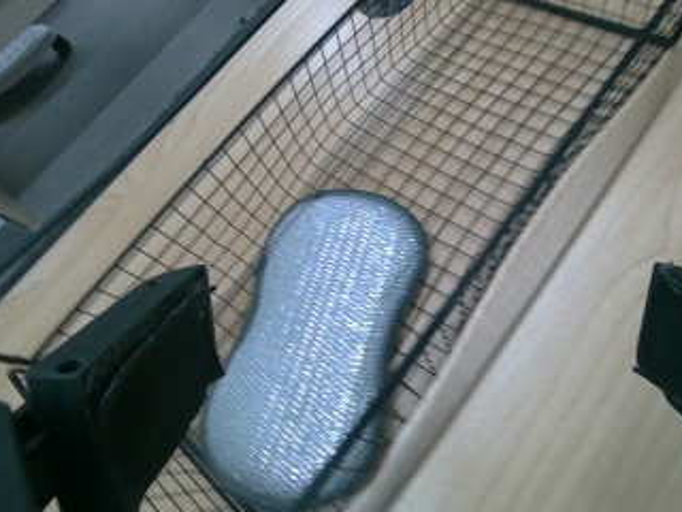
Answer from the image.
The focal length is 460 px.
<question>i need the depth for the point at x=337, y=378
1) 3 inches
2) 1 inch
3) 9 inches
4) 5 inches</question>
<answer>3</answer>
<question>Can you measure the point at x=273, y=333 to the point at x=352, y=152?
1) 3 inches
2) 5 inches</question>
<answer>2</answer>
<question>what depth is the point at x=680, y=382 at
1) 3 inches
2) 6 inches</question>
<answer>1</answer>
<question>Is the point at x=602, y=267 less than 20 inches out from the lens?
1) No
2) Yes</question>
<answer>2</answer>
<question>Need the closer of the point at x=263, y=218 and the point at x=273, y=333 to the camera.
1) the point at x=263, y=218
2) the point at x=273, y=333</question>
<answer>2</answer>
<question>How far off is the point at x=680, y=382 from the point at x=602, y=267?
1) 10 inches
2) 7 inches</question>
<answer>2</answer>
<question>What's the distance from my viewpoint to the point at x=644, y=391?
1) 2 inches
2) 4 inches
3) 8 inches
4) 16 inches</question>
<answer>3</answer>
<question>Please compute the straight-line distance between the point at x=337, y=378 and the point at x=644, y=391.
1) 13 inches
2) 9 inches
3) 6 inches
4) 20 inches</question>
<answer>3</answer>
